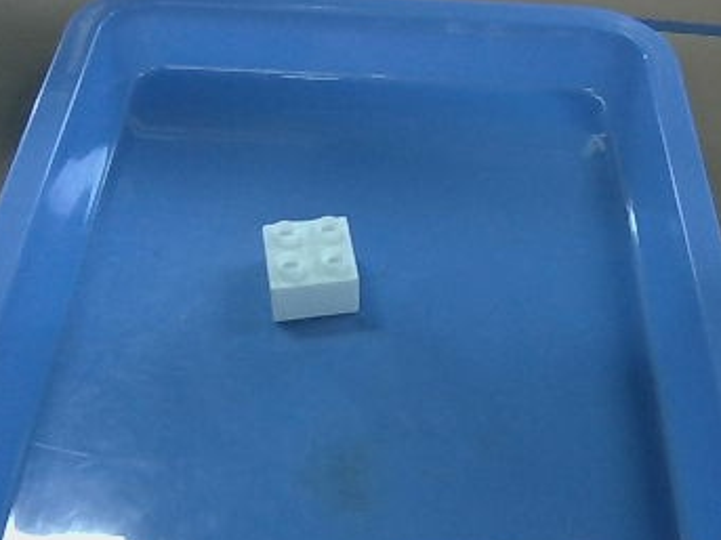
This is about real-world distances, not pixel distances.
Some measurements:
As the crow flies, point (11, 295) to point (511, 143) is 0.218 metres.
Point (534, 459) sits 0.328 metres from the camera.
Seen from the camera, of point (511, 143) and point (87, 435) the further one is point (511, 143).
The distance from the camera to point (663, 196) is 0.379 metres.
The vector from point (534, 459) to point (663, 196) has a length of 0.122 metres.
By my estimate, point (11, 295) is 0.344 metres from the camera.
